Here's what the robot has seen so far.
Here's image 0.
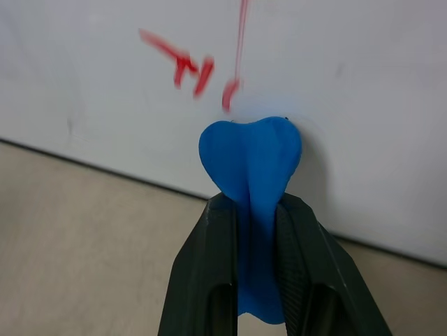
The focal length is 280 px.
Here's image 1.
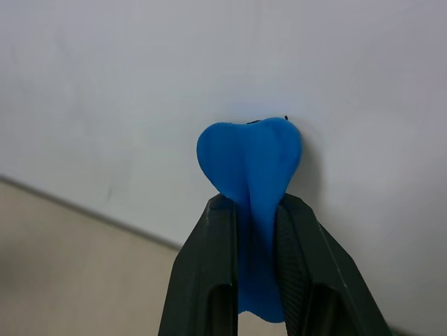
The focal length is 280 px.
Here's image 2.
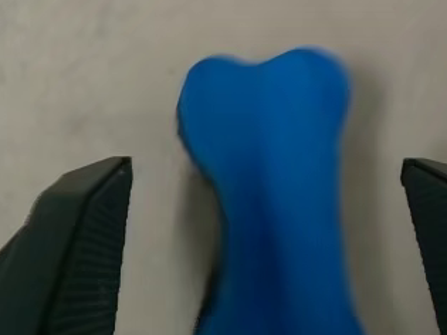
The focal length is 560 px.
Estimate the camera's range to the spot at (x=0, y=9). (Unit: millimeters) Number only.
134

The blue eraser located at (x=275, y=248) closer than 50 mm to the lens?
no

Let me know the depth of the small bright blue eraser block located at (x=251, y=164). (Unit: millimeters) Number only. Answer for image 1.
88

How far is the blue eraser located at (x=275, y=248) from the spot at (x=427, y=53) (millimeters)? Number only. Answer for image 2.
64

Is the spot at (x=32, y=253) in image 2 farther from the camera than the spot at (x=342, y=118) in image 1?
no

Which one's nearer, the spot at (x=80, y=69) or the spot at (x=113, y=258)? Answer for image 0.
spot at (x=80, y=69)

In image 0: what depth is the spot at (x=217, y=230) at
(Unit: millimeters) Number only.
72

